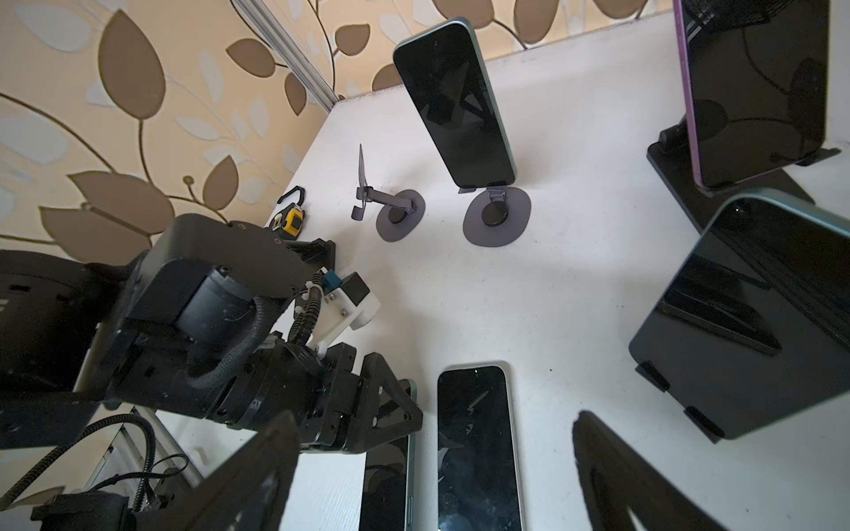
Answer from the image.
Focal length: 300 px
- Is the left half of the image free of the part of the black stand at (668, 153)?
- yes
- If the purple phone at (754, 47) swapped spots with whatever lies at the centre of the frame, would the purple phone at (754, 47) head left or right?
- left
